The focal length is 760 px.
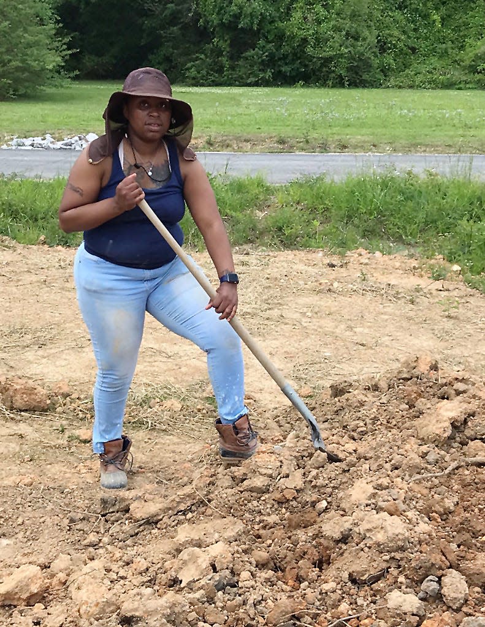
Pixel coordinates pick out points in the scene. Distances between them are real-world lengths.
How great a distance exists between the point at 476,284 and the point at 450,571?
14.8 feet

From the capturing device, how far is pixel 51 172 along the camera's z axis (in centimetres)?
1122

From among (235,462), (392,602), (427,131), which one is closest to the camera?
(392,602)

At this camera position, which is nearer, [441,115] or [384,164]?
[384,164]

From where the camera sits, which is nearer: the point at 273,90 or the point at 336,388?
the point at 336,388

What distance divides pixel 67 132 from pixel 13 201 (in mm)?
6768

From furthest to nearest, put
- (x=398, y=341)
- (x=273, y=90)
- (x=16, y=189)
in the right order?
(x=273, y=90) → (x=16, y=189) → (x=398, y=341)

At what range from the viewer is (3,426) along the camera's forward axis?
4328 mm

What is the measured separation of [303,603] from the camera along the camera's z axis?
8.46 feet

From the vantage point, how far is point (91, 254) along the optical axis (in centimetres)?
317

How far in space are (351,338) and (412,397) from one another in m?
1.74

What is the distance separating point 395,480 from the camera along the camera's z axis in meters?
3.11

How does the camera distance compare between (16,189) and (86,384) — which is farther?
(16,189)

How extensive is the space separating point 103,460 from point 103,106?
62.2ft

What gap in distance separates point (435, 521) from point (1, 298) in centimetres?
464

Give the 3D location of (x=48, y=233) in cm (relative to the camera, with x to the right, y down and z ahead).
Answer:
(-210, -86, 823)

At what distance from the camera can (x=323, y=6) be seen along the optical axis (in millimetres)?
30625

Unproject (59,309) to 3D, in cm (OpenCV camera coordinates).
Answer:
(-151, -3, 628)

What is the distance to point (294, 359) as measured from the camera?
5.31m

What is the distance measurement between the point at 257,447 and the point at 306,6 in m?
29.7

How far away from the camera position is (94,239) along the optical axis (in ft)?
10.3

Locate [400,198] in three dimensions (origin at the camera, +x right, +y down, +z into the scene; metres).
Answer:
(1.70, -1.24, 8.18)

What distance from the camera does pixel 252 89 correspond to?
27.3 m
